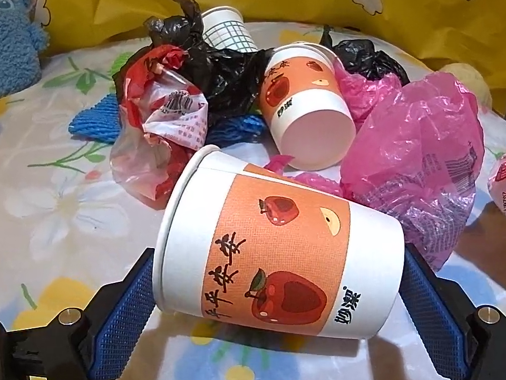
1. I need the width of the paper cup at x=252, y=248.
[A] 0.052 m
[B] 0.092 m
A
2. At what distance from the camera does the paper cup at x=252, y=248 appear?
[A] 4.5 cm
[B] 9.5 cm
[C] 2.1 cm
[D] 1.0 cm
B
